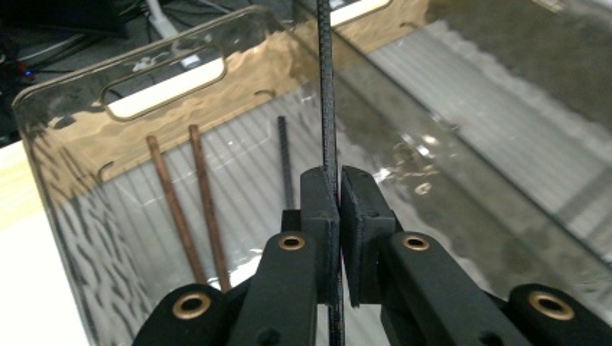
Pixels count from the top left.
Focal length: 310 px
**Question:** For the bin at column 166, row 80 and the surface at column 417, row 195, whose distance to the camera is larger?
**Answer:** bin at column 166, row 80

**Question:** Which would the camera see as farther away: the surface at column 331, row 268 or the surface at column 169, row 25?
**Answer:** surface at column 169, row 25

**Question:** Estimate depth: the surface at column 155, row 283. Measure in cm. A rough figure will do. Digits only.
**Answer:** 19

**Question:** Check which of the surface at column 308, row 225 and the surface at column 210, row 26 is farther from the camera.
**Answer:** surface at column 210, row 26

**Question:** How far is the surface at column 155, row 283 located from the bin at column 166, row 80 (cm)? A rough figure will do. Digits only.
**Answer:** 14

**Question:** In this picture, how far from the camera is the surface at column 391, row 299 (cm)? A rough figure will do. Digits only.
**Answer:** 7

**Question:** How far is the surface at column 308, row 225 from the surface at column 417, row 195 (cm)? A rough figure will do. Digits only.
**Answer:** 11

